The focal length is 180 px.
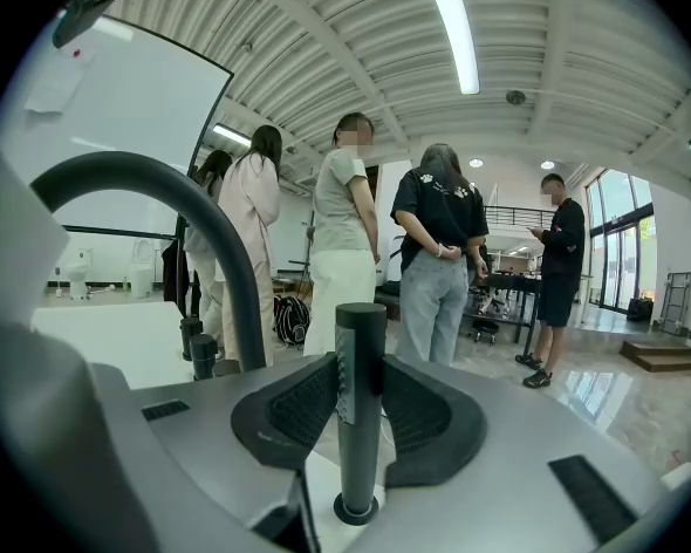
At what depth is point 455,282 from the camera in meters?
0.666

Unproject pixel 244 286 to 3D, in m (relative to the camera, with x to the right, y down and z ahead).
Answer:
(-0.078, 0.008, 0.128)

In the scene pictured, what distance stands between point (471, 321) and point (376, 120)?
9.906ft

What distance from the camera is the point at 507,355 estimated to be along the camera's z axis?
4.332 feet

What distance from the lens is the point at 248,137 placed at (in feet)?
7.259

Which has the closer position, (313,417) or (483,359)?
(313,417)

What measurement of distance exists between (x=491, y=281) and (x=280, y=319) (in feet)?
7.098

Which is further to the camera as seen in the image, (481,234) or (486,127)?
(486,127)

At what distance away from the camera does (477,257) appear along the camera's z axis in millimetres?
933

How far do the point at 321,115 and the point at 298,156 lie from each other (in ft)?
3.563

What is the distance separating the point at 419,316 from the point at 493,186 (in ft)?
13.177

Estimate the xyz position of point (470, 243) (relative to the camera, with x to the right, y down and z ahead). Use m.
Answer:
(0.575, -0.152, 0.696)

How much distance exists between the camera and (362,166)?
2.155ft

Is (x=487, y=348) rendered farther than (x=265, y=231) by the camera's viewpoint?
Yes

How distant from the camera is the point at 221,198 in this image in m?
0.733

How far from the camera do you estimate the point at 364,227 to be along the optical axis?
722 mm

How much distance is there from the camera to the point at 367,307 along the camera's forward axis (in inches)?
4.08
